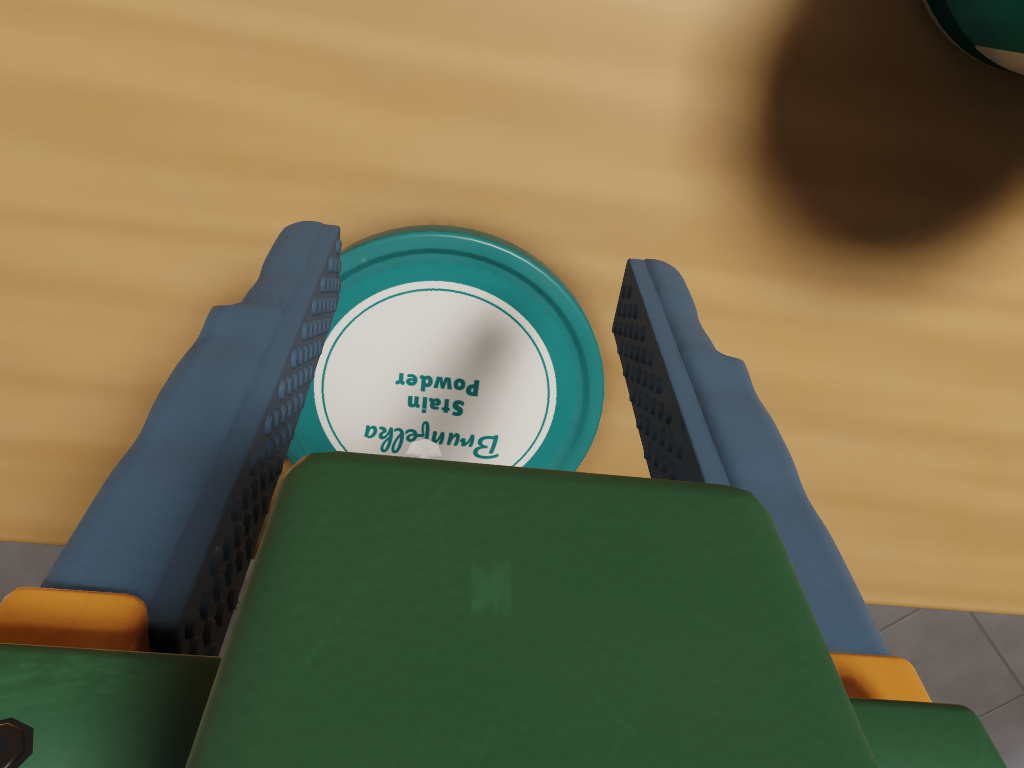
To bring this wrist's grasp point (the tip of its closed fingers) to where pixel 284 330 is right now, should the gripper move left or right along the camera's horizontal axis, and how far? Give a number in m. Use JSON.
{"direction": "left", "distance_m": 0.028}

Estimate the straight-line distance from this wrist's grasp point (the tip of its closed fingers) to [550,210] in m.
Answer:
0.088

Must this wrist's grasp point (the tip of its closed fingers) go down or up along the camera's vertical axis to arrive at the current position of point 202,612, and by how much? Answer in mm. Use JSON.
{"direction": "down", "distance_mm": 45}

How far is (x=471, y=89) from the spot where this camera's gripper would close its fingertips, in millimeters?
90

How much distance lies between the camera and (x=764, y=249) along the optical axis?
0.255 metres

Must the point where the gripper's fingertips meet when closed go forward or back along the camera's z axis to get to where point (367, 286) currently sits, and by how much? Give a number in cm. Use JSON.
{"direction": "forward", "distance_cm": 8.0}

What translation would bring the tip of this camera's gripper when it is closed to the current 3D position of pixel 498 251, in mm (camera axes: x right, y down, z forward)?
(2, -18, 76)

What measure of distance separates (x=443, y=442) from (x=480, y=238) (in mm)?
71

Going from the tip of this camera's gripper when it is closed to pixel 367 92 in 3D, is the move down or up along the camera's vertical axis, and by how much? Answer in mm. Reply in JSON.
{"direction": "up", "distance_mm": 61}

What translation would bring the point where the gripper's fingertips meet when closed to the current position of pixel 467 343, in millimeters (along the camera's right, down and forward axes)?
(-8, 9, 90)

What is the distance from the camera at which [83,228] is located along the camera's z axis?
0.244m

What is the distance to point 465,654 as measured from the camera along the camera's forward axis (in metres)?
0.039

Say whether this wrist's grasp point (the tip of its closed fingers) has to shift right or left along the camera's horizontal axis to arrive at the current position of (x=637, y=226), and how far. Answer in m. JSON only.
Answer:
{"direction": "right", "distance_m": 0.045}

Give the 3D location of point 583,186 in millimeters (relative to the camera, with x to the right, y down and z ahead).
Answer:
(22, -60, 245)

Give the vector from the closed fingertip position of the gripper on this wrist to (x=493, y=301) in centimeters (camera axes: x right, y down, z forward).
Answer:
(0.0, -0.4, 8.4)

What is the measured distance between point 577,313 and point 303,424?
0.318 feet

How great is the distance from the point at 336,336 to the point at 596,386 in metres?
0.084

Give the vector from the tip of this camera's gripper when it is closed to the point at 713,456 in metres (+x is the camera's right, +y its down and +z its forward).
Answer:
(0.034, 0.032, -0.057)

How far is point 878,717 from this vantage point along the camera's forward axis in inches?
2.57

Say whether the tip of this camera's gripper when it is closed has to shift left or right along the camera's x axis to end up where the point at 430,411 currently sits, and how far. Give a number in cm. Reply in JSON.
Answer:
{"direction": "left", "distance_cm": 2.1}
